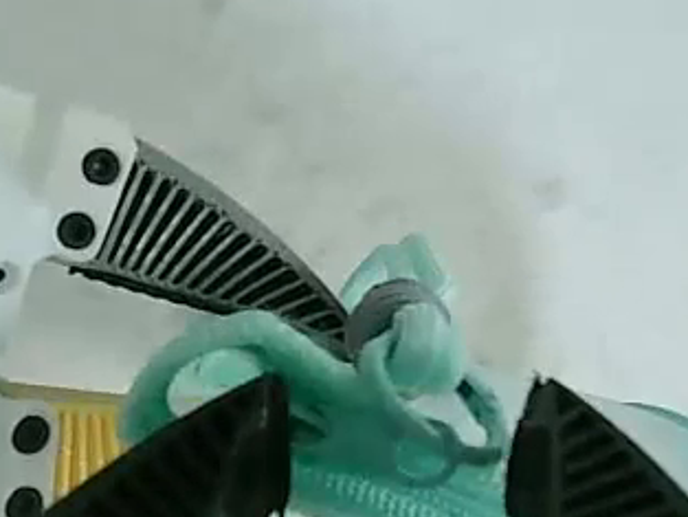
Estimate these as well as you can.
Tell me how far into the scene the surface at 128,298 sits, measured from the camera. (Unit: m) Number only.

0.330

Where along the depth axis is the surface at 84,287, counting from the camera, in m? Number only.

0.326

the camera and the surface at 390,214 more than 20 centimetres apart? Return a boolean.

true

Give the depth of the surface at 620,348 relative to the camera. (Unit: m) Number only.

0.382

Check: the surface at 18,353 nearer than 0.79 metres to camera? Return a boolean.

true

